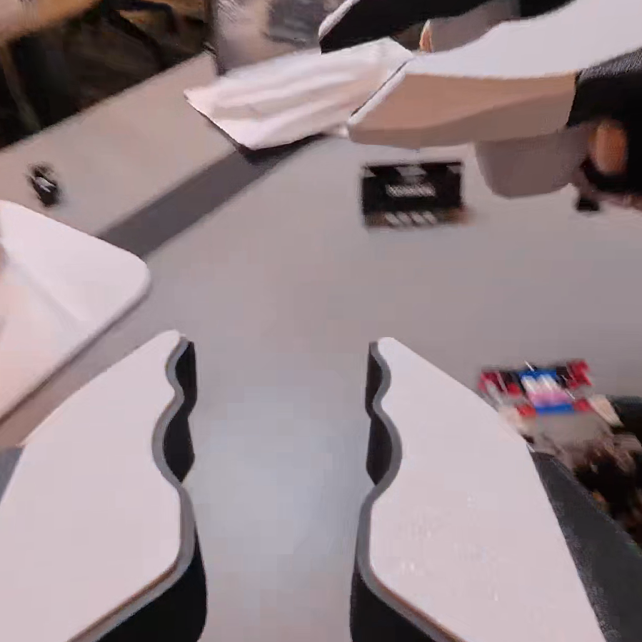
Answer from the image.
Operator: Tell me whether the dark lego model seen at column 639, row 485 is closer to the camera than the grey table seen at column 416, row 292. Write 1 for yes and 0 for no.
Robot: 1
